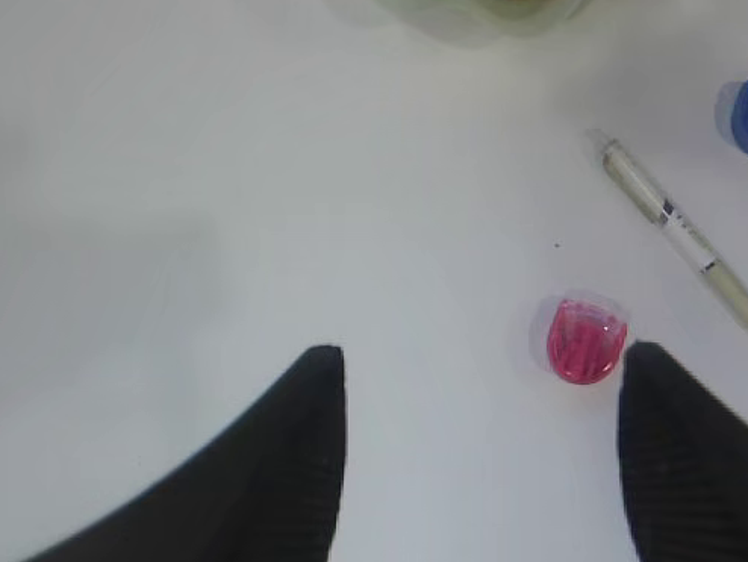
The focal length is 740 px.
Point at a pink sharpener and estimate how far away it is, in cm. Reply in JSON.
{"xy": [588, 341], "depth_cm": 38.1}
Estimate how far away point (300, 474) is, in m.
0.093
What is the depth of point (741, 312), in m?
0.390
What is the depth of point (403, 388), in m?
0.392
